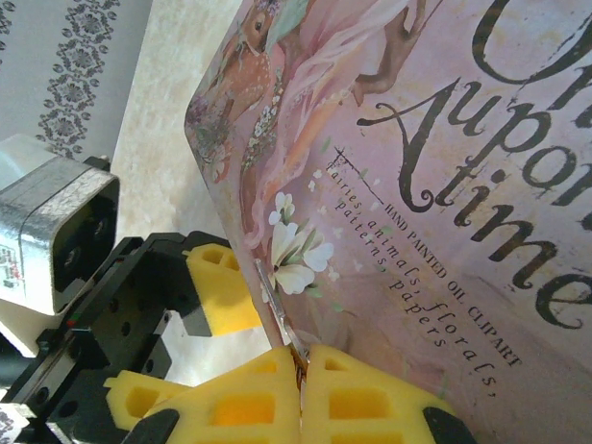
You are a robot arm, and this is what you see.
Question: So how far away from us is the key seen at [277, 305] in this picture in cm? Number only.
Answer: 12.1

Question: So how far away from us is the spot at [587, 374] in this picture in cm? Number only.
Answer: 6.1

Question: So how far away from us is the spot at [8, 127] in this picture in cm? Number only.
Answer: 59.1

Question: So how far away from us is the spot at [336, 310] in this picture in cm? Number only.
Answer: 10.2

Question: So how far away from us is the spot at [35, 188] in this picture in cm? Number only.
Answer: 11.9

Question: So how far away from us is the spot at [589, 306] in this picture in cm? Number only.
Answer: 6.3

